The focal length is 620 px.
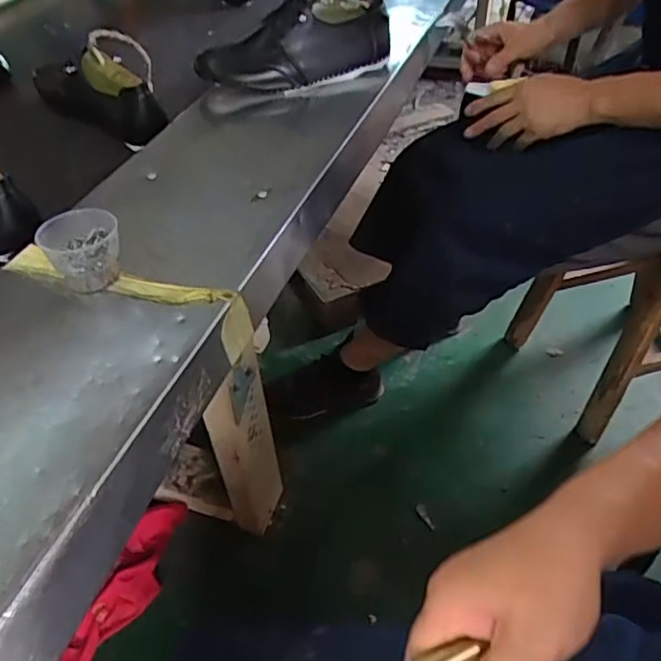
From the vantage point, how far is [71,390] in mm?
449

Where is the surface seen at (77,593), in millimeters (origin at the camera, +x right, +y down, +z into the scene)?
(-152, 157, 368)

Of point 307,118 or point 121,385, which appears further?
point 307,118

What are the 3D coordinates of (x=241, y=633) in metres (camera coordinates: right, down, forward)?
(-0.142, 0.487, 0.987)

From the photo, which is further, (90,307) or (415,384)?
(415,384)

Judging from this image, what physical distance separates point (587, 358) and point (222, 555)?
87.0 cm

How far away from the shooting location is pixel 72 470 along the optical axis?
1.300 feet

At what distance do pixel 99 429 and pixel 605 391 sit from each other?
0.981 metres

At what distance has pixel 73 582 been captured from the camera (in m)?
0.367

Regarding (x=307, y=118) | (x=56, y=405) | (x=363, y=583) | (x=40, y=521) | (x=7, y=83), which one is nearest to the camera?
(x=40, y=521)

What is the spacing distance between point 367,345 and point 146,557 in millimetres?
526

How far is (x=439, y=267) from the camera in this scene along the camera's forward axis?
976 millimetres

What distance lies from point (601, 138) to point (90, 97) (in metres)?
0.698

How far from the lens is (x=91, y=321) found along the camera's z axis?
0.507 metres

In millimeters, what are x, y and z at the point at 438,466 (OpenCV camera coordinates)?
(207, 261, 1181)

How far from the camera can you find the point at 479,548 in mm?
338

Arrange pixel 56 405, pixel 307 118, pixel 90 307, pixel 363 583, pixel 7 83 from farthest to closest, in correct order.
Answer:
pixel 363 583
pixel 7 83
pixel 307 118
pixel 90 307
pixel 56 405

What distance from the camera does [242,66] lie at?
77.7 cm

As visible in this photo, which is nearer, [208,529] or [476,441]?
[208,529]

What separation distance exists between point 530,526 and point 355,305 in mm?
1117

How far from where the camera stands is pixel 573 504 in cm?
33.6

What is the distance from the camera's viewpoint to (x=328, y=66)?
78.8cm

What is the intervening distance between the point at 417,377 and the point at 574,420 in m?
0.329
